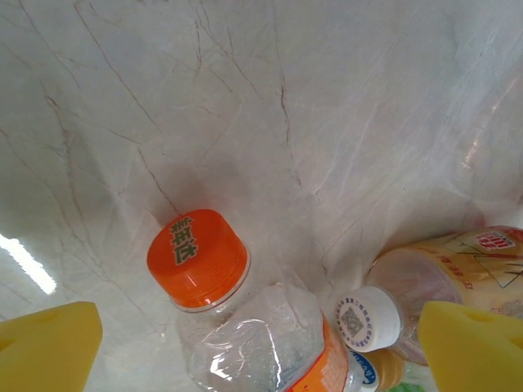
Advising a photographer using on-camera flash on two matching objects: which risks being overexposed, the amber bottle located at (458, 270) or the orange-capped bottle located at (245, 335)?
The orange-capped bottle
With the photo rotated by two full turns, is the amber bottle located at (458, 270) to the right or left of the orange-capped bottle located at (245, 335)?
Right
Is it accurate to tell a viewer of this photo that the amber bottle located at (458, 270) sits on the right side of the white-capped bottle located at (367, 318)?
Yes
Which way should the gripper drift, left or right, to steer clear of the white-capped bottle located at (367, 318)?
Left
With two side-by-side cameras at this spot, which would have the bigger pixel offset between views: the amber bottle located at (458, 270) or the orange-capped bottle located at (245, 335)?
The orange-capped bottle
